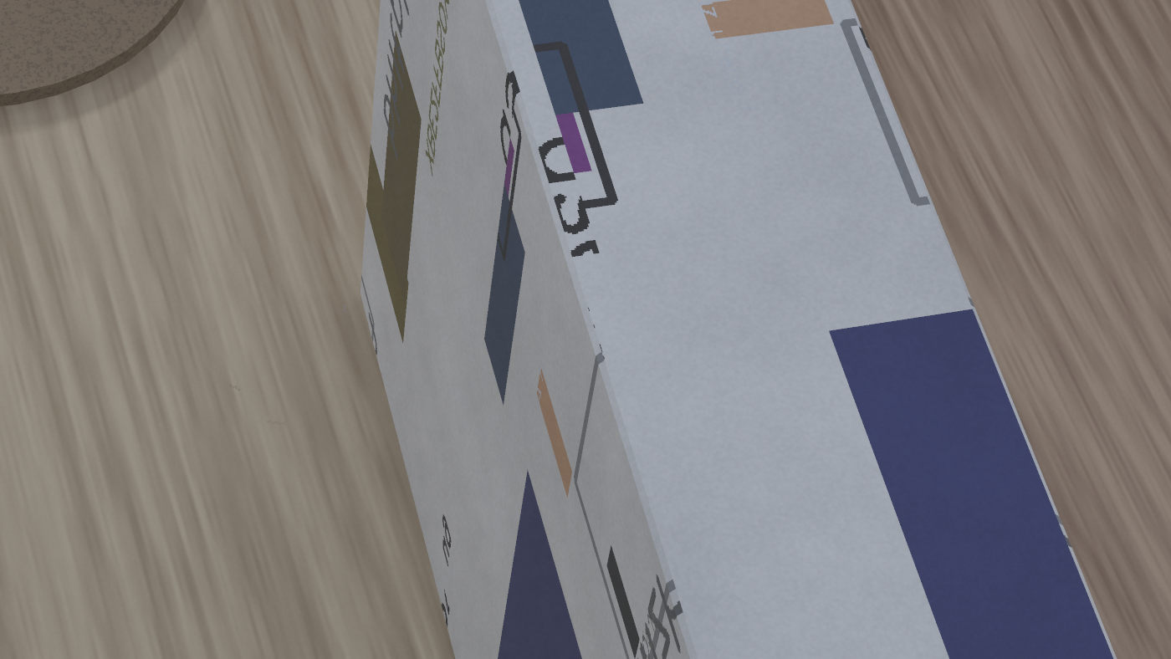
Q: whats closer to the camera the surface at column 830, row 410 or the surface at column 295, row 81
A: The surface at column 830, row 410
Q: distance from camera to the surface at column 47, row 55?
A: 645 mm
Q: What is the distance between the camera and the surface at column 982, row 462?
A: 414 mm
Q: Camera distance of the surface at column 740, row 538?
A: 403 mm
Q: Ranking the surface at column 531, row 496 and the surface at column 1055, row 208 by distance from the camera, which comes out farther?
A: The surface at column 1055, row 208
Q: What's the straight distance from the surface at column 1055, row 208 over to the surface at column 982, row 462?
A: 1192 mm
